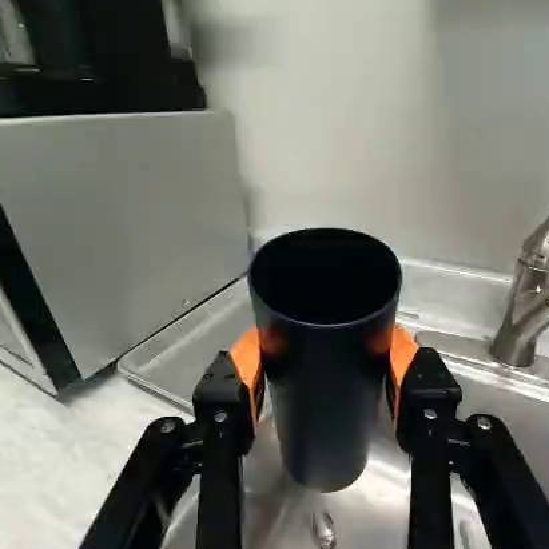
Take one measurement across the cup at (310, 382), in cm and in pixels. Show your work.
True size: about 15.4 cm
Endpoints: (296, 480), (332, 229)
Size in the image = sqrt((332 - 296)^2 + (480 - 229)^2) = 254 px
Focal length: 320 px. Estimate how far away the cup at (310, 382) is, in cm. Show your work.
Distance = focal length * true size / size in the image = 320 * 15.4 / 254 = 19.4 cm
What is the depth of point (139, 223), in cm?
41.8
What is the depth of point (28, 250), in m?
0.312
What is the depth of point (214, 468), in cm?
10.5
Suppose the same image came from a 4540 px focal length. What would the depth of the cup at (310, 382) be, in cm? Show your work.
Distance = focal length * true size / size in the image = 4540 * 15.4 / 254 = 275.3 cm
